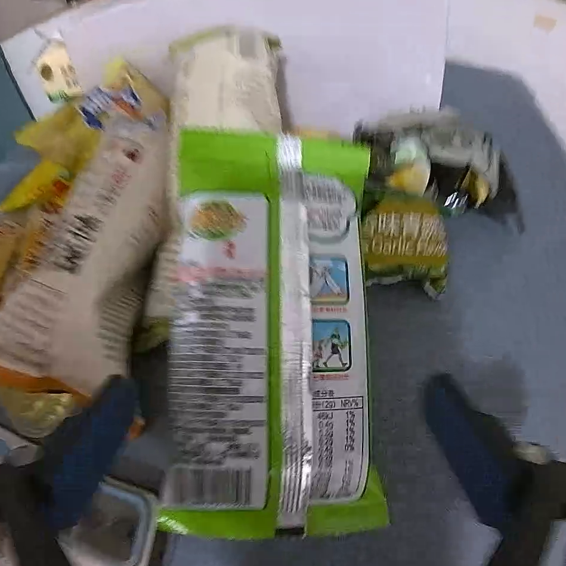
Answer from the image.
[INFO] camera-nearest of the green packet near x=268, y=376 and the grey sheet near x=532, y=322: the green packet
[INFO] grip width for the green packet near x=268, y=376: 6.3 cm
